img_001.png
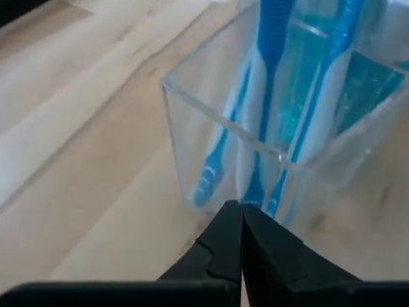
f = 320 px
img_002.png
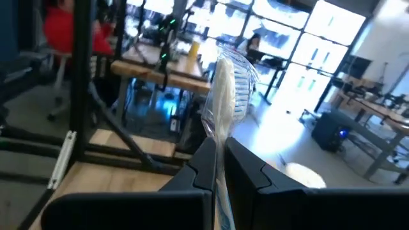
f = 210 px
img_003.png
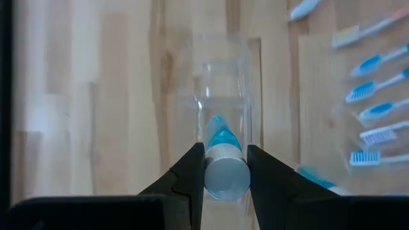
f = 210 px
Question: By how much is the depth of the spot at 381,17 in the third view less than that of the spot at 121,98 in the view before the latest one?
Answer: 133.1 cm

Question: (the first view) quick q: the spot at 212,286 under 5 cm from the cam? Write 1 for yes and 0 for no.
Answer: 1

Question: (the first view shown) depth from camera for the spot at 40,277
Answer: 16.8 cm

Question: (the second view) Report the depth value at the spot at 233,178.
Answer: 8.4 cm

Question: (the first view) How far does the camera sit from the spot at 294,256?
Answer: 6.7 cm

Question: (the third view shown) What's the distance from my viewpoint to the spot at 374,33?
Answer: 23.7 cm

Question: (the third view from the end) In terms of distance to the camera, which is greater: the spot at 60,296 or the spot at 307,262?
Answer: the spot at 307,262

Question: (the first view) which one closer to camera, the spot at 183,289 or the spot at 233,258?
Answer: the spot at 183,289

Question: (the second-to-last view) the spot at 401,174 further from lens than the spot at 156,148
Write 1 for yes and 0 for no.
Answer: 1

